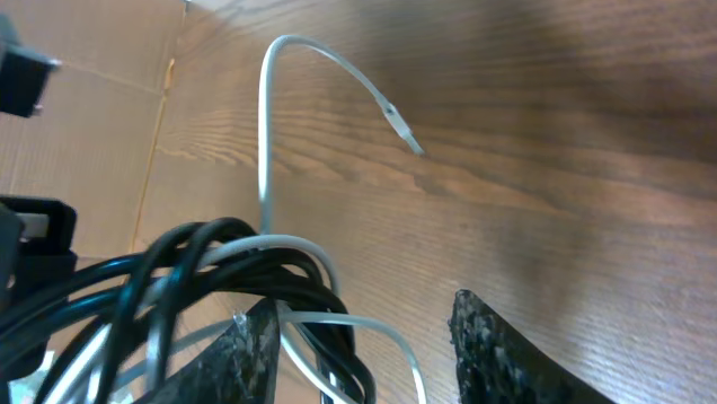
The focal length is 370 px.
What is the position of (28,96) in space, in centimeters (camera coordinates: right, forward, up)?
(-10.9, 11.9, 3.5)

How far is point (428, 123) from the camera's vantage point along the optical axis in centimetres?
26.4

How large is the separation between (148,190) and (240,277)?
0.838 meters

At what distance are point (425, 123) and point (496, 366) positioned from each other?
22.3cm

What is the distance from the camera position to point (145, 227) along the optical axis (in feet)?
2.551

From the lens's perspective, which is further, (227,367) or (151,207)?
(151,207)

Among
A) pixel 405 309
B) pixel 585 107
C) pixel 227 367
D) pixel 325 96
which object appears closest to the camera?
pixel 227 367

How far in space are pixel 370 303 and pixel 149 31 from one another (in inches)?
32.76

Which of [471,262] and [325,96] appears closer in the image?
[471,262]

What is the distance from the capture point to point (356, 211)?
1.000ft

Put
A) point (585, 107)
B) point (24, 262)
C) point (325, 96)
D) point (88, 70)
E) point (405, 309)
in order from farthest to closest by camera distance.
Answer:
1. point (88, 70)
2. point (325, 96)
3. point (405, 309)
4. point (585, 107)
5. point (24, 262)

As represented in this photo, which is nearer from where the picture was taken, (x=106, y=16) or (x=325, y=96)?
(x=325, y=96)

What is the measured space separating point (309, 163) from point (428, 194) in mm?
152

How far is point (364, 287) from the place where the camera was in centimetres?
28.5

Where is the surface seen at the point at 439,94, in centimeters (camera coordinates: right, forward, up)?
(5.8, 26.2, 7.7)

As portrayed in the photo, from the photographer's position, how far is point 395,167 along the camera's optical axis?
28.2cm

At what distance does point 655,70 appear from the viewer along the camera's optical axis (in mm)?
171

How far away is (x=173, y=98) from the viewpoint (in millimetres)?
786

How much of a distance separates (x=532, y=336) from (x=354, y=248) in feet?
0.484

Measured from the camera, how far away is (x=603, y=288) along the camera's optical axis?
173mm

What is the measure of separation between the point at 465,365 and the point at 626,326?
126 mm

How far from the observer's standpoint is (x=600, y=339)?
0.170 m

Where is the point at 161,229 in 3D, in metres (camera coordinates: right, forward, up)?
(-0.376, 0.695, -0.053)
